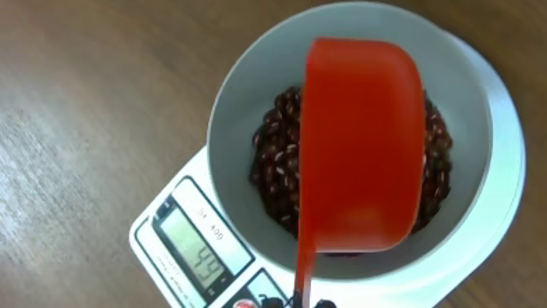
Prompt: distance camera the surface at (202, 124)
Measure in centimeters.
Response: 30.9

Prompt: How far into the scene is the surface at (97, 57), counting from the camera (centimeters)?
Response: 35.0

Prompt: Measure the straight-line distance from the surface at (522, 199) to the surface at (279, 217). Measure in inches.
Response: 5.3

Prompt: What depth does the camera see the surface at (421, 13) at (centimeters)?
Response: 27.5

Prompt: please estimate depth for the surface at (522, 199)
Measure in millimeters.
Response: 235

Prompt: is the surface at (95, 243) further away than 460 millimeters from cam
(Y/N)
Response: N.

